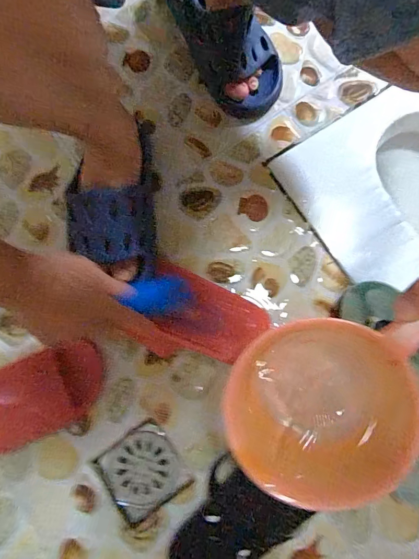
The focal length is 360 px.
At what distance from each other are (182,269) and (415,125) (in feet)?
1.473

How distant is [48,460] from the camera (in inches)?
18.00

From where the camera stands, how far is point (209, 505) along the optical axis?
0.435 m

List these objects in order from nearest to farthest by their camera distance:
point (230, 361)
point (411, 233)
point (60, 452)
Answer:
point (230, 361), point (60, 452), point (411, 233)

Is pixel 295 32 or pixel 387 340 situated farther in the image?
pixel 295 32

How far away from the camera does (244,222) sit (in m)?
0.517

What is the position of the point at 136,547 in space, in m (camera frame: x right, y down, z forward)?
(-0.088, 0.322, 0.436)

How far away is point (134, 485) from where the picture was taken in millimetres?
460

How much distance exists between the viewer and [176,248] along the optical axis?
49.7cm

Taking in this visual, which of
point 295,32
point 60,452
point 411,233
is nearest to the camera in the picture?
point 60,452

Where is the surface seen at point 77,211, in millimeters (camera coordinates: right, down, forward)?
(-171, -88, 471)

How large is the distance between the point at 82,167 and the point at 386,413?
44.7cm

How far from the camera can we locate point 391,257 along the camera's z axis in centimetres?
50.1

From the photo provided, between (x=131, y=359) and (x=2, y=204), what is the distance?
0.950ft

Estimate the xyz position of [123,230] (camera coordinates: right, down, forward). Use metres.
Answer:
(-0.113, -0.064, 0.478)

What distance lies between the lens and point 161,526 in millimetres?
441

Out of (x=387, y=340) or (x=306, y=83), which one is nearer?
(x=387, y=340)

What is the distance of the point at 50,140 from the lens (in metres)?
0.541

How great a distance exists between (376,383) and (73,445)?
37.3 centimetres

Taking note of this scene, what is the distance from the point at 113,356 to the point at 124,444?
115mm

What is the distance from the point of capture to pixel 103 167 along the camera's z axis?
1.533 feet

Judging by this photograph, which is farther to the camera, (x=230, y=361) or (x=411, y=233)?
(x=411, y=233)

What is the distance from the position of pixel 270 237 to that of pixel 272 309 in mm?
103
